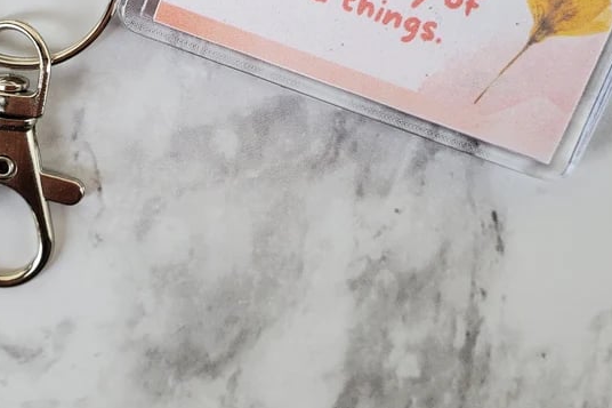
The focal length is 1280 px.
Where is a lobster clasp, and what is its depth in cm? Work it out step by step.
Pixel: (13, 157)
Opposite edges: (10, 285), (13, 20)
Span in the image = √((13 - 10)² + (285 - 20)²) = 265 px
Actual span ≈ 3.5 cm
Depth = focal length · actual span / span in the image = 1280 · 3.5 / 265 = 16.9 cm
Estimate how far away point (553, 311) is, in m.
0.179
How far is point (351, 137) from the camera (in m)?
0.175
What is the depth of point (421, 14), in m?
0.168
